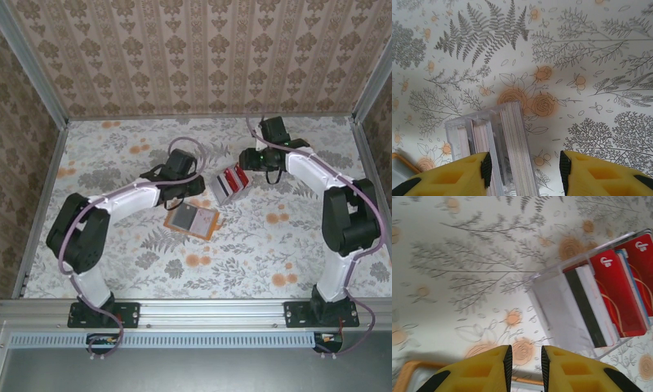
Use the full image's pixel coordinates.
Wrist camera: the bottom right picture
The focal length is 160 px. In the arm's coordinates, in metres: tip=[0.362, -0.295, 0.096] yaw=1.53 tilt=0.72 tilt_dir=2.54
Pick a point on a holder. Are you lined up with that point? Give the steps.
Holder: at (408, 371)
Spot straight below the gripper: (494, 337)
Gap right in the image ≈ -0.072 m
Gap up in the image ≈ -0.022 m
Image right, in the arm's axes = (cos(yaw), sin(yaw)) = (cos(1.53), sin(1.53)) = (0.041, 0.999)
Image up, in the arm's axes = (-sin(yaw), cos(yaw)) = (-0.999, 0.041)
Move = gap right × image right + gap up × image up = -0.072 × (0.041, 0.999) + (-0.022) × (-0.999, 0.041) = (0.019, -0.073) m
New position = tip + move = (0.362, -0.295) + (0.019, -0.073) = (0.381, -0.368) m
Distance to move = √(0.019² + (-0.073)²) = 0.075 m
Lined up (within 0.02 m)? 0.075 ≥ 0.02, so no
